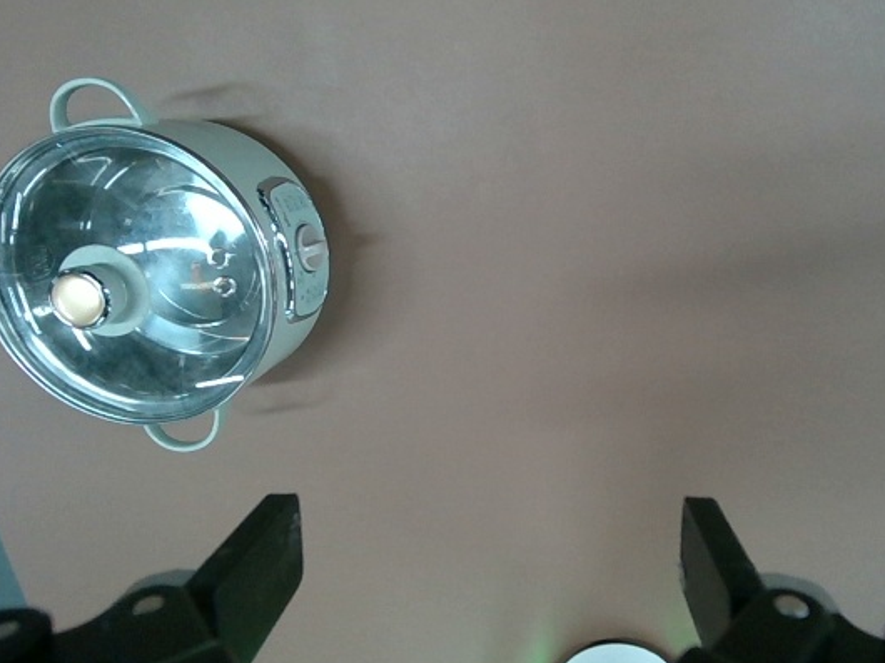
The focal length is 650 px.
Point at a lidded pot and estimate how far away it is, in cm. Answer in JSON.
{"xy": [152, 281], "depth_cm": 53.1}
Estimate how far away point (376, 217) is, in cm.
62.1
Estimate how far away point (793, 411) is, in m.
0.65
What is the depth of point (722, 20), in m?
0.57
